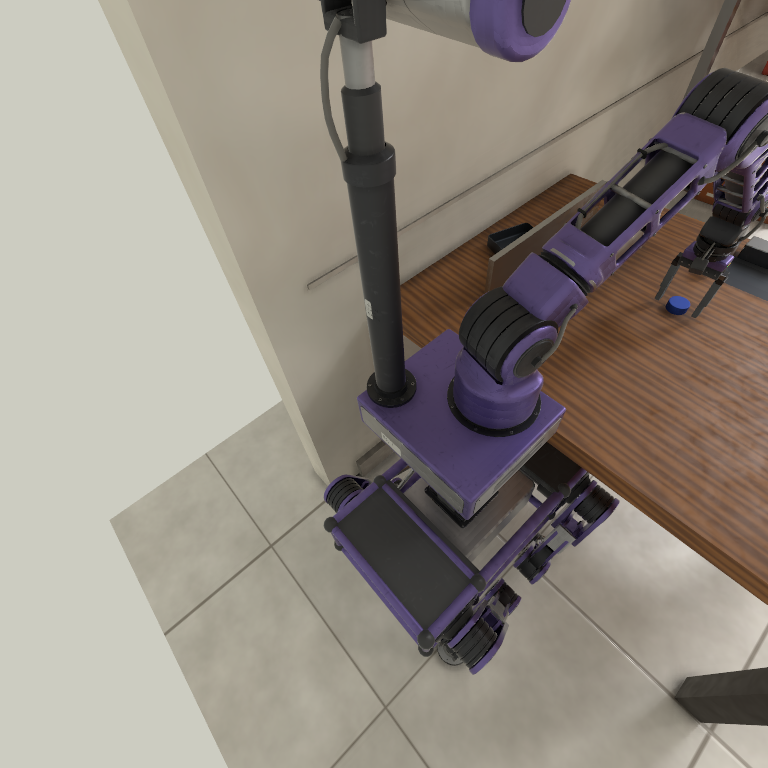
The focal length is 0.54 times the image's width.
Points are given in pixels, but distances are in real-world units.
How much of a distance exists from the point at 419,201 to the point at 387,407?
53.6 cm

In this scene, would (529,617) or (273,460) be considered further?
(273,460)

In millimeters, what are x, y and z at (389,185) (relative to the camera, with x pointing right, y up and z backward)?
(6, 212, -456)

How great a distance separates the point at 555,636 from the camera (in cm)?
126.5

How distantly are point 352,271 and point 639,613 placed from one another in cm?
130.1

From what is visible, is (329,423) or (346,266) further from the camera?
(329,423)

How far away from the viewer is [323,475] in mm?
1530

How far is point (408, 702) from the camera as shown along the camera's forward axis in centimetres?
119.7

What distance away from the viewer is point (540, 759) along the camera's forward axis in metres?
1.105

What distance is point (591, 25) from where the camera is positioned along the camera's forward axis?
1.048 metres

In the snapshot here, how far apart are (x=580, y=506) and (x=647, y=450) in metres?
0.277

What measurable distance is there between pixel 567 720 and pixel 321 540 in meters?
0.865

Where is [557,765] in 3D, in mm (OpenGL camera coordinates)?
(444, -977, -1096)

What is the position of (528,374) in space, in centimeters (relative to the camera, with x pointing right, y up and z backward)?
(20.4, 1.3, -60.4)

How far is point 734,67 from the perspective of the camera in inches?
72.28

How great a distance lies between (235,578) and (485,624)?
2.990 ft

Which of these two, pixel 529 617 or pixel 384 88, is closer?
pixel 384 88

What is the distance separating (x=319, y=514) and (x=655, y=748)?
1132 millimetres

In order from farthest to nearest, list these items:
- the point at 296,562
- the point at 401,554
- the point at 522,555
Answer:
1. the point at 296,562
2. the point at 522,555
3. the point at 401,554

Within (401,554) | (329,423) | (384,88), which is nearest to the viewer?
(384,88)

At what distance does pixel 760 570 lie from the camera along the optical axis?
0.661m

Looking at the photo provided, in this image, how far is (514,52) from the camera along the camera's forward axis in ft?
0.956

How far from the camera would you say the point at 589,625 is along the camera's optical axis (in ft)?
4.184
